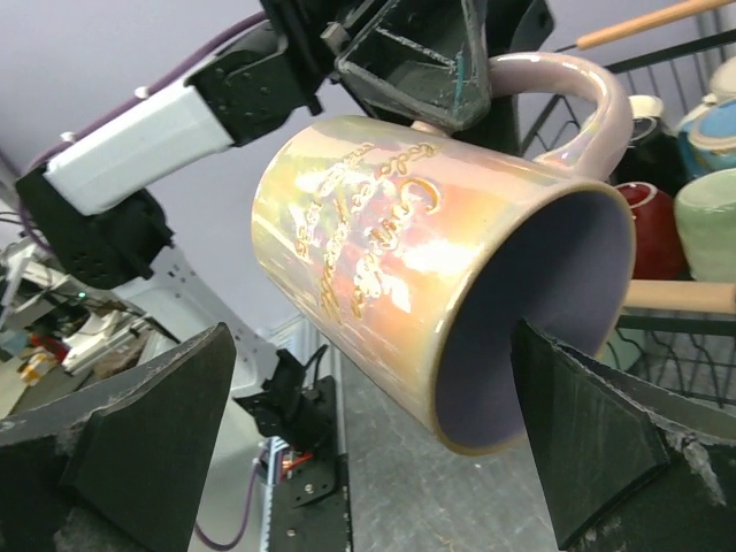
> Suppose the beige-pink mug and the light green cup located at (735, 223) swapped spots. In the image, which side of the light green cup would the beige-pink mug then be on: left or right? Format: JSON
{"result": "right"}
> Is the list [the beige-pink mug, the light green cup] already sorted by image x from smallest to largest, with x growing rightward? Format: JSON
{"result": "yes"}
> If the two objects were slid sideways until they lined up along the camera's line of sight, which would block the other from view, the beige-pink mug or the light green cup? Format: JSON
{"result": "the beige-pink mug"}
